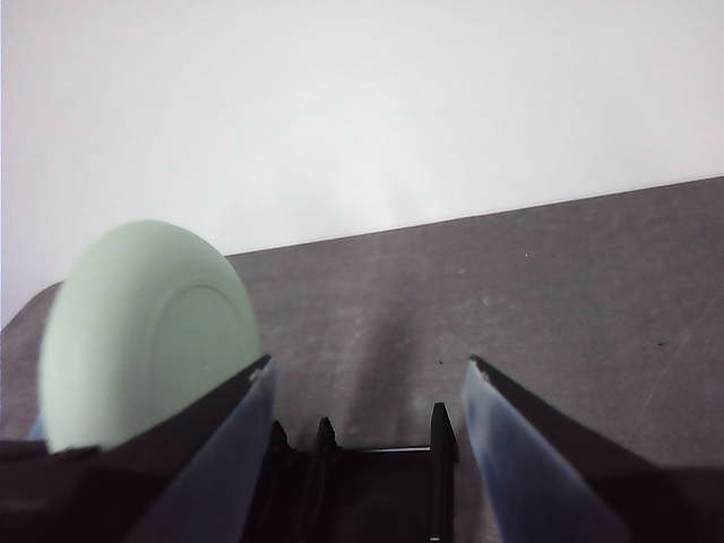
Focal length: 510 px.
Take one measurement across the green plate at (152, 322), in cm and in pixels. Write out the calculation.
True size ≈ 15.0 cm
Edges: (39, 380), (234, 271)
Size in the image = √((234 − 39)² + (380 − 271)²) = 223 px
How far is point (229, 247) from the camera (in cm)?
90.6
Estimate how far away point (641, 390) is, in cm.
49.2
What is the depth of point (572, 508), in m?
0.08
